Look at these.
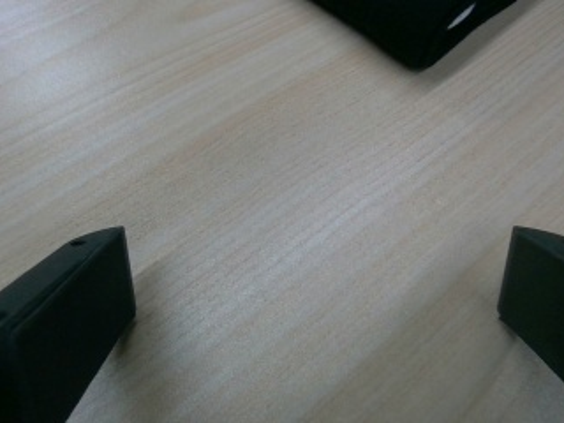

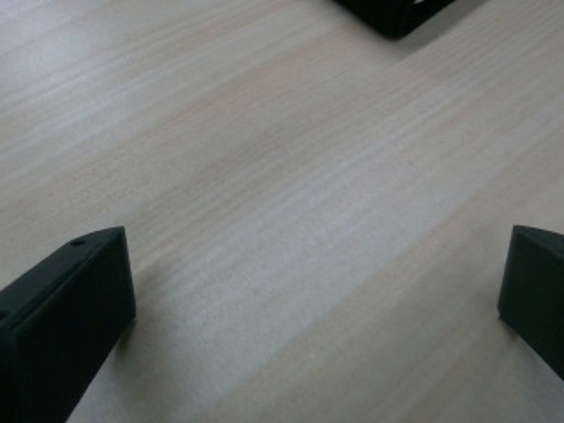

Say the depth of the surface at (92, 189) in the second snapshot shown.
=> Approximately 11.7 cm.
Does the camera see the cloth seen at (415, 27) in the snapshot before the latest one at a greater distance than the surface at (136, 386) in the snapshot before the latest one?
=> Yes.
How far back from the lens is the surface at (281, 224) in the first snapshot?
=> Estimated at 11.1 cm.
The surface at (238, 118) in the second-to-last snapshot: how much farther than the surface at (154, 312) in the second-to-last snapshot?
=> Looks like 3.0 cm.
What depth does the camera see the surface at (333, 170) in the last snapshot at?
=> 12.0 cm or so.
